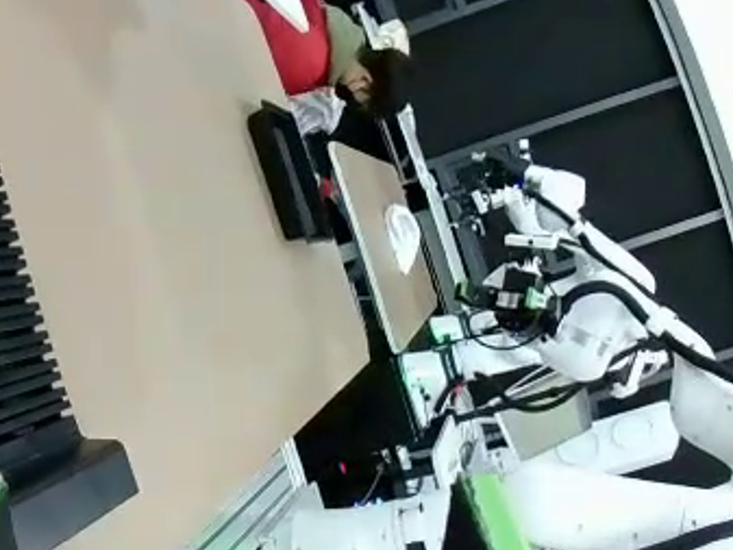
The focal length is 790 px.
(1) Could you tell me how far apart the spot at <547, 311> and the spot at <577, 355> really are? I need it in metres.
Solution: 0.105 m.
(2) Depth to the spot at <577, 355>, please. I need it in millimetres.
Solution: 1204 mm.
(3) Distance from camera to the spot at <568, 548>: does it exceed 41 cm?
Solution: Yes.
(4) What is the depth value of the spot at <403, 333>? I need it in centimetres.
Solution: 222.2 cm.
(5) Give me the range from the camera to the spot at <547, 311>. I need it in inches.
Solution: 45.5 in.
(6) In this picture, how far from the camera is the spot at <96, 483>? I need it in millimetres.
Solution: 349 mm.
